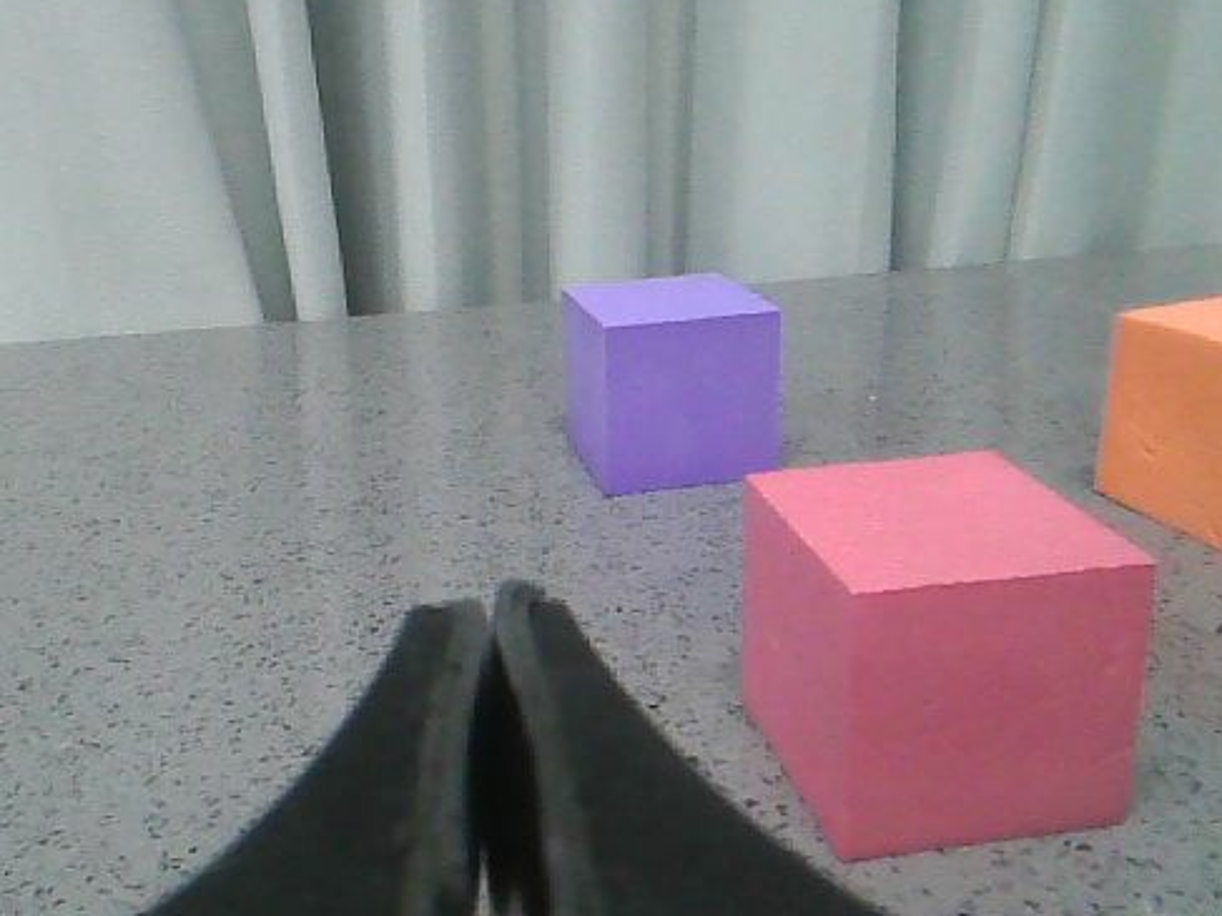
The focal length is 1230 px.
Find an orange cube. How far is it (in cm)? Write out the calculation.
Location: (1193, 430)
Edge pixels: (1190, 302), (1190, 533)
Size in pixels = 533 − 302 = 231 px
True size ≈ 6.9 cm
Distance from the camera = focal length × true size / size in pixels = 1230 × 6.9 / 231 = 36.7 cm
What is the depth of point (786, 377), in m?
0.528
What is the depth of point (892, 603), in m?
0.225
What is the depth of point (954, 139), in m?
0.680
